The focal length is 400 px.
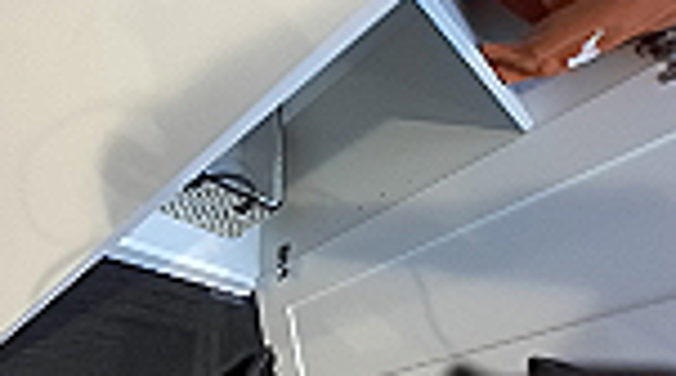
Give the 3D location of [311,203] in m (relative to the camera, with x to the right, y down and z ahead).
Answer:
(-0.068, 0.039, 1.000)

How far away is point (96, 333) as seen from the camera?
77.6cm

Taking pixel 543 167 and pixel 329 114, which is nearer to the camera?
pixel 543 167

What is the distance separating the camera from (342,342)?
80.6 cm

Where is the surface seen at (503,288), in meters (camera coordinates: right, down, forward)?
(0.255, 0.156, 0.627)

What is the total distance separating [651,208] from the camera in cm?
53.5

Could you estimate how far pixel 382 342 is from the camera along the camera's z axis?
0.744 metres

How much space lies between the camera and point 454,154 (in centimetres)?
75.6

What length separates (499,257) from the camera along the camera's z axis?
64.6cm

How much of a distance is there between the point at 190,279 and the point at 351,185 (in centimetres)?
46.8

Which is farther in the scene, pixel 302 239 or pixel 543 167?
pixel 302 239

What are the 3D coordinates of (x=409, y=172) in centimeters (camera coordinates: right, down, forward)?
(14.4, -3.1, 81.9)

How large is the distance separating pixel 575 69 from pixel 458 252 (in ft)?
1.134

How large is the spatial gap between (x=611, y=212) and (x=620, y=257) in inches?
2.44

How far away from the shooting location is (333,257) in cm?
89.5

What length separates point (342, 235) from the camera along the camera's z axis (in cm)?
89.4

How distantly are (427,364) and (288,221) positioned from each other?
1.655 ft

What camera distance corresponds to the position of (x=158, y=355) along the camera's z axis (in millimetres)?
852

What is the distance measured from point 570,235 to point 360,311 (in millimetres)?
401

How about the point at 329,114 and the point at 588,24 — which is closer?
the point at 588,24

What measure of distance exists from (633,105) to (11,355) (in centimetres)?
105.9
